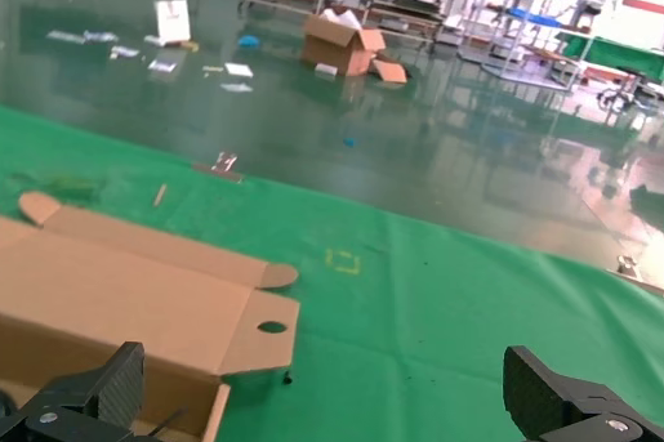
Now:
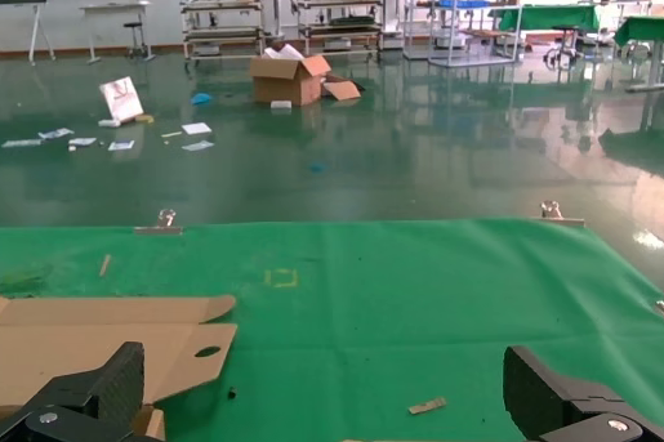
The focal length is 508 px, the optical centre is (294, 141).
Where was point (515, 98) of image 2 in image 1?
[556, 127]
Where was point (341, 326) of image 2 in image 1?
[405, 334]
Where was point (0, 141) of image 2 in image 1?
[46, 29]
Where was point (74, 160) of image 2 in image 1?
[111, 67]
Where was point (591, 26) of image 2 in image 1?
[657, 76]
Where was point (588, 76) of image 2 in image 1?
[636, 126]
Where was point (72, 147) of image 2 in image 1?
[114, 55]
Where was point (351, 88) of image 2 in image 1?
[399, 71]
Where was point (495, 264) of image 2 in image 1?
[569, 311]
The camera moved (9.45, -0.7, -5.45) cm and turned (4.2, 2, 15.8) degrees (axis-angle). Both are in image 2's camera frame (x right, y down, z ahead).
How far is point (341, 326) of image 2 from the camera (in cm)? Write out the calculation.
In image 1: (405, 334)
Lens distortion: small
Without the rotation = (405, 334) rotated by (-4.2, -2, -15.8) degrees = (444, 339)
Shift in x = 444 - 341 = 103 px
Pixels from centre = 444 - 294 = 150 px
Depth = (focal length * move right - pixels from centre * move ahead) / shift = (508 * 9.45 - 150 * (-5.45)) / 103 = (4800.6 - (-817.5)) / 103 = 5618.1 / 103 = 54.5 cm
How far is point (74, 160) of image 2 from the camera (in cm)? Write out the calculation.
In image 1: (111, 67)
Lens distortion: small
Without the rotation = (111, 67) rotated by (-4.2, -2, -15.8) degrees = (83, 159)
Shift in x = 83 - 74 = 9 px, too small to triangulate
Depth by eye ~ 353.9 cm
